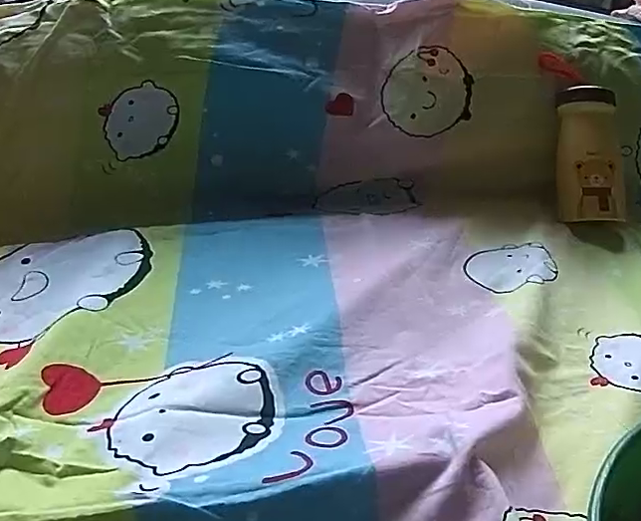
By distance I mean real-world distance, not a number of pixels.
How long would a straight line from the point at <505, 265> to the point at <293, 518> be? About 29.7 cm, straight-line.
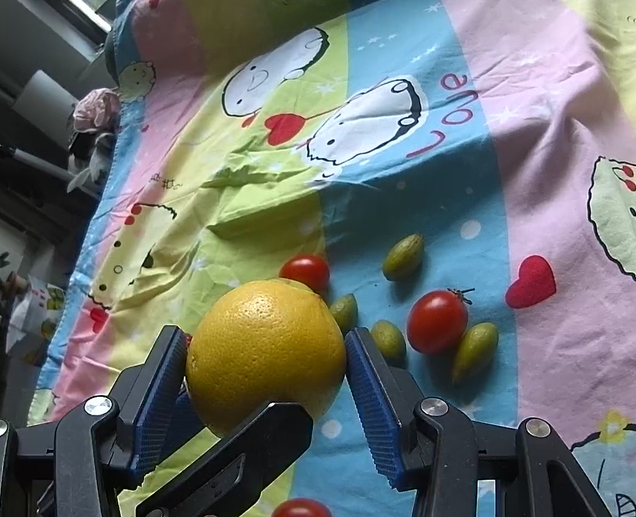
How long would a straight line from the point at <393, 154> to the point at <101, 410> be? About 21.4 cm, straight-line.
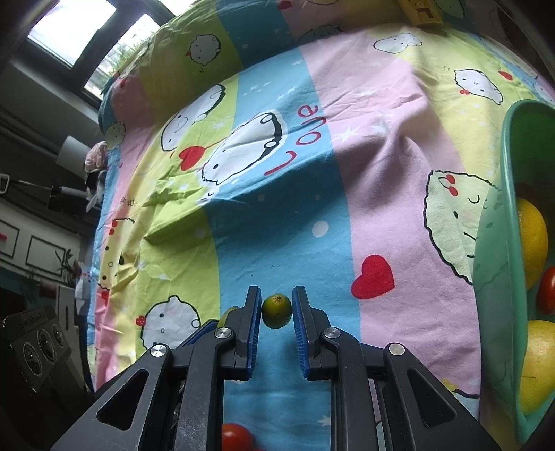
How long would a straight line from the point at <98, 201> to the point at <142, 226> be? About 48.6 cm, straight-line.
